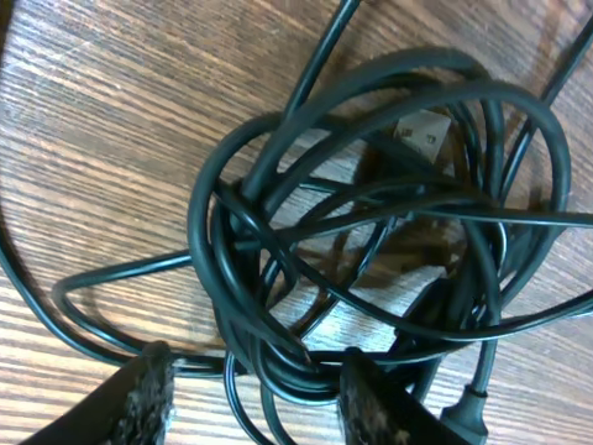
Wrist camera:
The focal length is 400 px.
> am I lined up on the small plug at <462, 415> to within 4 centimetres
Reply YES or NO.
NO
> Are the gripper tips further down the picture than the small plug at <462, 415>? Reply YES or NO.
NO.
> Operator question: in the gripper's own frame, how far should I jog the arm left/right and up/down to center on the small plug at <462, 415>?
The gripper should go 6.4 centimetres right and 3.7 centimetres down.
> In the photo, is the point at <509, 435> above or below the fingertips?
The point at <509, 435> appears below the fingertips in the photo.
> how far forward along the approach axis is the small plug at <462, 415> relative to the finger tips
1.5 centimetres from the fingertips.
